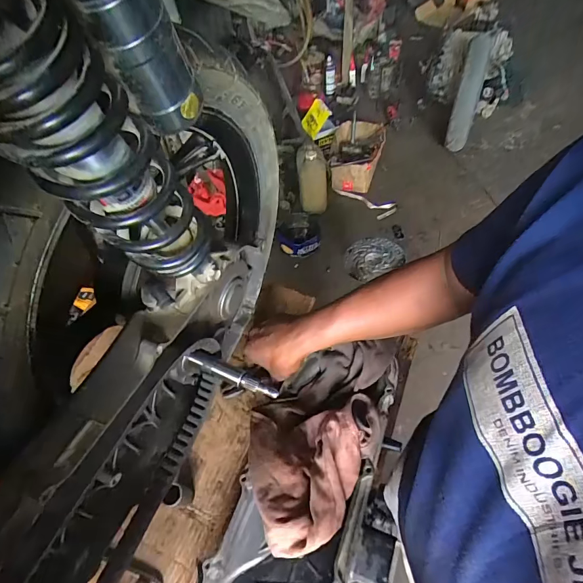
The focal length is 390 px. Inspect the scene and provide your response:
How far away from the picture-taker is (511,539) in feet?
0.807

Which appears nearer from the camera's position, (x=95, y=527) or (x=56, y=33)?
(x=56, y=33)

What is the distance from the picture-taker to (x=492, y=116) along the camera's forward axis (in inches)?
82.82

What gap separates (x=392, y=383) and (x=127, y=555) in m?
0.341

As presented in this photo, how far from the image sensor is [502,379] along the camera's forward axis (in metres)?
0.250

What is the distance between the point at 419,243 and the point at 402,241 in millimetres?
72

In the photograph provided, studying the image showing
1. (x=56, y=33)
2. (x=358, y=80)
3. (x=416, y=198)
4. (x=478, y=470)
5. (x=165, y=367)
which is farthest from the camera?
(x=358, y=80)

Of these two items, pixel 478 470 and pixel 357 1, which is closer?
pixel 478 470

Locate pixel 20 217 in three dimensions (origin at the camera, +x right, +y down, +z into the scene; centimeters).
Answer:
(-16.0, -4.4, 22.8)

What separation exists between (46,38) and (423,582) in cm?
45.6

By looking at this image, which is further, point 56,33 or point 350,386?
point 350,386

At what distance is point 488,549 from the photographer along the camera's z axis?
0.264 meters

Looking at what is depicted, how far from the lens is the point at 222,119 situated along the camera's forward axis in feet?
1.327

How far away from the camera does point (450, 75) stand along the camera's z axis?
1.834 m

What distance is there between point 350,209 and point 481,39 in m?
1.056

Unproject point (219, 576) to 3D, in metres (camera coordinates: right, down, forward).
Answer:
(-0.082, 0.326, 0.441)

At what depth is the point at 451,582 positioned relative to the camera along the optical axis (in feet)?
0.992

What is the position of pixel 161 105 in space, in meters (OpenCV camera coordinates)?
(-0.078, -0.111, 0.231)

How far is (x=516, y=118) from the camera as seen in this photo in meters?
2.107

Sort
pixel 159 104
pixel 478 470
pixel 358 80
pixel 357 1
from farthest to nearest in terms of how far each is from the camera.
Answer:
pixel 358 80, pixel 357 1, pixel 478 470, pixel 159 104

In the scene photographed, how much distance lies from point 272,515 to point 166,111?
1.376 ft

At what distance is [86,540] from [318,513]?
0.223 metres

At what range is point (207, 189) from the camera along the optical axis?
1.764 metres
